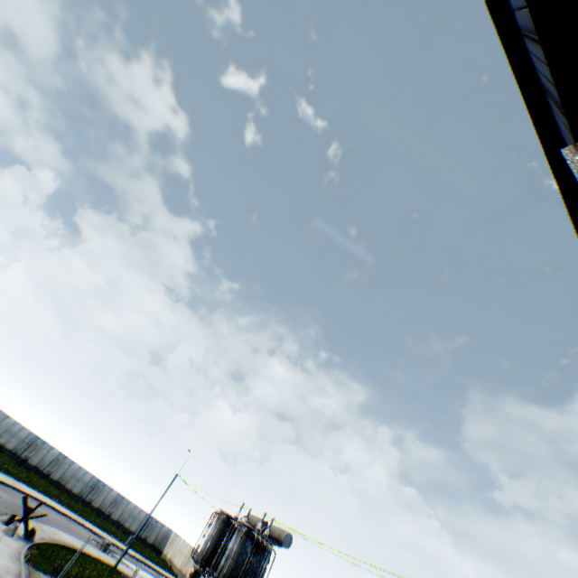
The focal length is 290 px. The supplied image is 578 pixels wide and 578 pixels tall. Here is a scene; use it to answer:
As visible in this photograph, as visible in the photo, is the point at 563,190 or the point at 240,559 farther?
the point at 240,559

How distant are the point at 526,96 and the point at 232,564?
23.4 metres

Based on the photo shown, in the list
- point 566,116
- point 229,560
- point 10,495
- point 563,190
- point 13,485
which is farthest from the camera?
point 13,485

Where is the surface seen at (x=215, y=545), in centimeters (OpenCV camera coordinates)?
(-443, 1539, 1738)

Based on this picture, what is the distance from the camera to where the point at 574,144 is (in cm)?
427

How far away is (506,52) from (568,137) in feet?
13.3

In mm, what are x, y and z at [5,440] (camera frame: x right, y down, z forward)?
(-38208, 20414, 39000)

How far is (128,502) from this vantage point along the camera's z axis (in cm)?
4600

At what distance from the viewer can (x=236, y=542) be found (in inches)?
639

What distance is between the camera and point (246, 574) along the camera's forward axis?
50.2ft

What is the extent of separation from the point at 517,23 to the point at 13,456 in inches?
2393

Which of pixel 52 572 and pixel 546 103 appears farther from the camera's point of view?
pixel 52 572

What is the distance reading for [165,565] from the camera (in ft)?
132

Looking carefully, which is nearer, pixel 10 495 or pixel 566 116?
pixel 566 116

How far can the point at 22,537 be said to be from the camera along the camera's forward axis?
1777 centimetres

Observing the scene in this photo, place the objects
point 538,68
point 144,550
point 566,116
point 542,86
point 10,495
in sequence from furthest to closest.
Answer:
point 144,550
point 10,495
point 542,86
point 538,68
point 566,116

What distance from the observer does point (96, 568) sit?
20250mm

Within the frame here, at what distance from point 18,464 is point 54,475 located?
18.5 ft

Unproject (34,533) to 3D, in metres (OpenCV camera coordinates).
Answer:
(-16.30, 15.66, 18.53)

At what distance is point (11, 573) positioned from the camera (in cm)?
1342

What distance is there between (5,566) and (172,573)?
36381 millimetres

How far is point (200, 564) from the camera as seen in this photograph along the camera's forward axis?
1672 centimetres

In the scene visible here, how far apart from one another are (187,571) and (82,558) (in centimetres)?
2789
